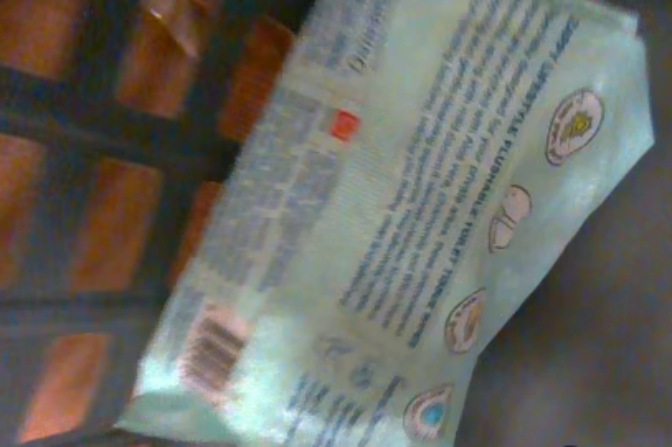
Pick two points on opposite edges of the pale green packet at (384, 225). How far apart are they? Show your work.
Physical size: about 6.5 cm
Opposite edges: (239, 153), (526, 295)
Size in pixels = sqrt((526 - 239)^2 + (295 - 153)^2) = 320 px
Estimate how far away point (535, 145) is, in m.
0.089
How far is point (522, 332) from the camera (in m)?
0.119
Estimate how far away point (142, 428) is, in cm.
12.7
